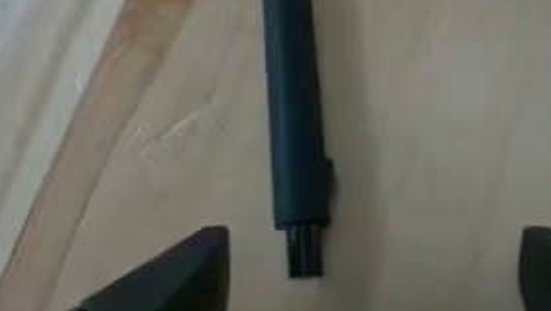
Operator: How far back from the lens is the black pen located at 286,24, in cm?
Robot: Approximately 13.2 cm
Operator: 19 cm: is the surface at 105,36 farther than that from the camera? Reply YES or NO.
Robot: NO
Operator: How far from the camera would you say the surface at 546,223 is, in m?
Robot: Approximately 0.116 m
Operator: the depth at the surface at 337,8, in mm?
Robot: Approximately 138 mm
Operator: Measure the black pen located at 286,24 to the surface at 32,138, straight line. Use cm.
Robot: Approximately 6.1 cm
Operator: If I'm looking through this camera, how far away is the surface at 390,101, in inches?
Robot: Approximately 5.1 in
